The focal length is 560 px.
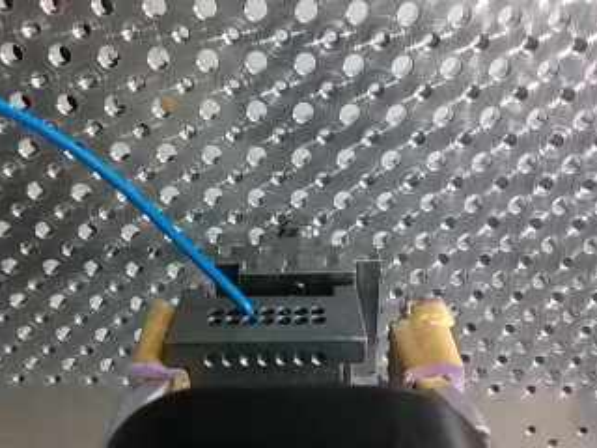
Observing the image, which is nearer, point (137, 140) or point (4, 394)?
point (137, 140)

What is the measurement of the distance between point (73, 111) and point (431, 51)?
0.156 metres

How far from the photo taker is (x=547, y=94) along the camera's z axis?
24.7 centimetres

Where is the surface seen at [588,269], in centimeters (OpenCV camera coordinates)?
(14.5, 2.3, 28.3)

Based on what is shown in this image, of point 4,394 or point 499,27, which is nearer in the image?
point 499,27

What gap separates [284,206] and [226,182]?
0.030 meters

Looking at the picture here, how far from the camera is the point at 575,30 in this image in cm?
23.6

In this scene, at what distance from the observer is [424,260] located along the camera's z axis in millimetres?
280

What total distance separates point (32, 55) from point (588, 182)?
9.92 inches

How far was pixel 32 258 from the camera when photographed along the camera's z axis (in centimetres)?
27.6

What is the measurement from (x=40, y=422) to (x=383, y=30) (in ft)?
0.923

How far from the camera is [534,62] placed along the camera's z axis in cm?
24.1

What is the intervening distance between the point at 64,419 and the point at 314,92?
0.234 meters

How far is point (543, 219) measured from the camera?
27.1cm

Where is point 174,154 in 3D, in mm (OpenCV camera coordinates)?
(-56, -32, 256)

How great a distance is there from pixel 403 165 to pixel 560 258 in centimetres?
9.5

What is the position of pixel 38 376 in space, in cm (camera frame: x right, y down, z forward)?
(-14.3, 8.4, 30.7)

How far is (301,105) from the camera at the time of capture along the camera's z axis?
0.813 ft

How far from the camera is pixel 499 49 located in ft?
0.785

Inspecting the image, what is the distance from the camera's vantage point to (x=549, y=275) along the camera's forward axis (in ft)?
0.931
